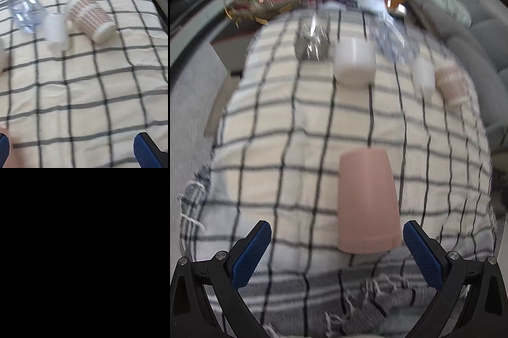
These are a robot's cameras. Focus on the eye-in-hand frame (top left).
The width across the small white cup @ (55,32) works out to 0.044 metres.
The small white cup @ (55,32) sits 0.302 metres from the camera.
